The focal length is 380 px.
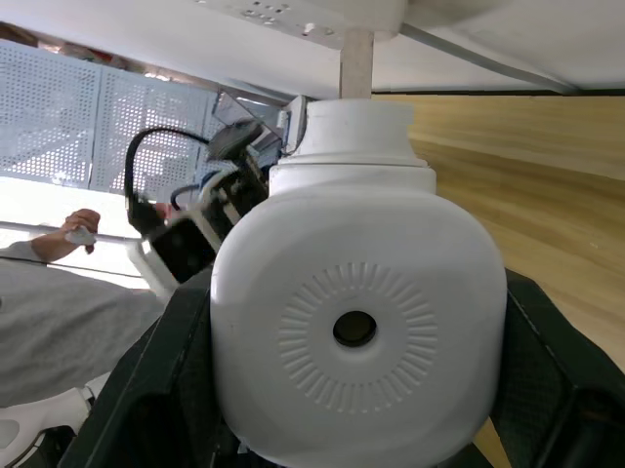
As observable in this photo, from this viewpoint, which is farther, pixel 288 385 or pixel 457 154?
pixel 457 154

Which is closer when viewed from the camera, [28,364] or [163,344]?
[163,344]

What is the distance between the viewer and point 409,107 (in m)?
0.079

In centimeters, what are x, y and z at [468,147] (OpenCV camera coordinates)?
(15.1, -8.3, 37.1)

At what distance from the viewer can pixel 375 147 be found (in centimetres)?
7.7

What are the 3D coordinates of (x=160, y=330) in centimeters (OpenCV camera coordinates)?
(-2.7, 1.8, 6.8)

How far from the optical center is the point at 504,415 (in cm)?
7.4

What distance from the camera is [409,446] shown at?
7.4 cm

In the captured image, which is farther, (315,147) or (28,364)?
(28,364)

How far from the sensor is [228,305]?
70 millimetres

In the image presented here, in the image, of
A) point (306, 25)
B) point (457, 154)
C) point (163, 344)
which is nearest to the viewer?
point (163, 344)

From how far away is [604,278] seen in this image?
24.6 cm

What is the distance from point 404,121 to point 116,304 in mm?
862

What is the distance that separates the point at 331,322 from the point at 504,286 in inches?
1.35

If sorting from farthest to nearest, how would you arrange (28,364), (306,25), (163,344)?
(28,364)
(306,25)
(163,344)

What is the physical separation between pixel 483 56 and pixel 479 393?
0.887 feet

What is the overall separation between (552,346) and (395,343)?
0.026 meters

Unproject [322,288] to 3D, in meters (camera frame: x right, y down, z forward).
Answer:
(0.002, 0.010, 0.070)

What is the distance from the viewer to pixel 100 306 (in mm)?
780

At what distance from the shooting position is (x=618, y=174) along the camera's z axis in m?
0.245

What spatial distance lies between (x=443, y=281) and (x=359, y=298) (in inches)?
0.62

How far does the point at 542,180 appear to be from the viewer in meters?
0.295

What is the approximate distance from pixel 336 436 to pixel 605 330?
9.80 inches
